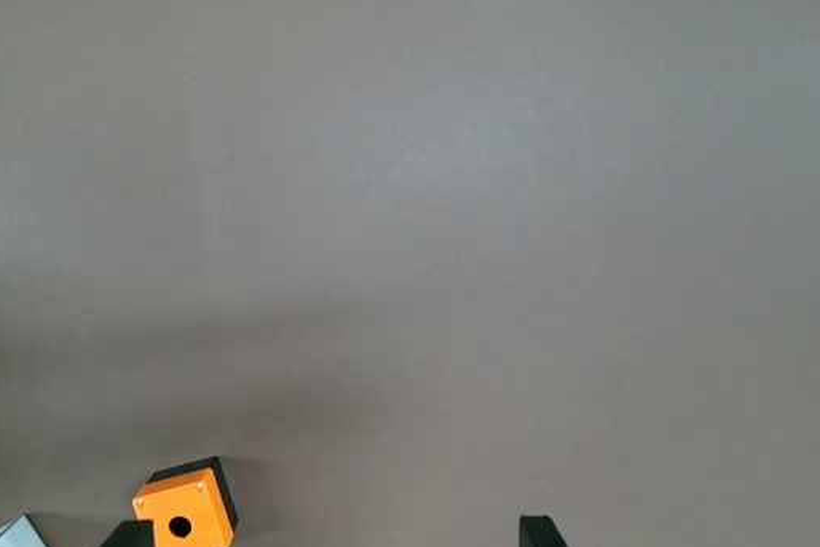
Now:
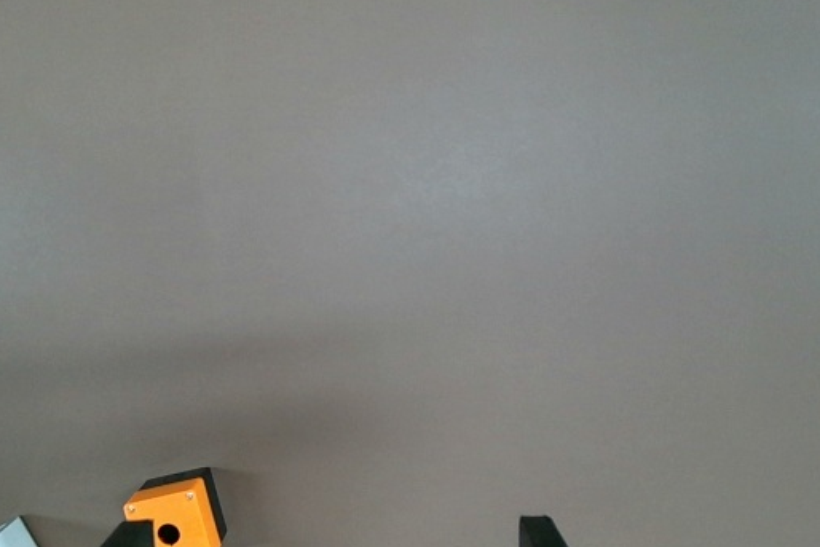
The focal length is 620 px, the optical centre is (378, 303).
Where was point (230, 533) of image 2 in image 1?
[242, 523]
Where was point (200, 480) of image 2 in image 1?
[209, 470]
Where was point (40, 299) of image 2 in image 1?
[35, 290]
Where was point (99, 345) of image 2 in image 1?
[98, 336]
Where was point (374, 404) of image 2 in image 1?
[384, 386]
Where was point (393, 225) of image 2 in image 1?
[397, 201]
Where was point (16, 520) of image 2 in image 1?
[22, 519]
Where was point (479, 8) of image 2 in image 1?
out of view
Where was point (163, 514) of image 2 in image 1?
[173, 506]
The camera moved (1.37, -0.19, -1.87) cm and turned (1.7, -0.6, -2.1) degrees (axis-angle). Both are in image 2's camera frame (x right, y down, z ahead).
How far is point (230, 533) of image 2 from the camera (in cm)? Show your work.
Match in image 1: (242, 523)
Lens distortion: small
With the camera's turn undone = (242, 523) rotated by (-1.7, 0.6, 2.1) degrees = (239, 538)
Disparity in x = 239 - 230 = 9 px, too small to triangulate
Depth by eye ≈ 66.5 cm
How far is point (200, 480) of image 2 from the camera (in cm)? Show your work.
Match in image 1: (209, 470)
Lens distortion: small
With the camera's turn undone = (209, 470) rotated by (-1.7, 0.6, 2.1) degrees = (208, 483)
Disparity in x = 208 - 200 = 8 px, too small to triangulate
Depth by eye ≈ 62.5 cm
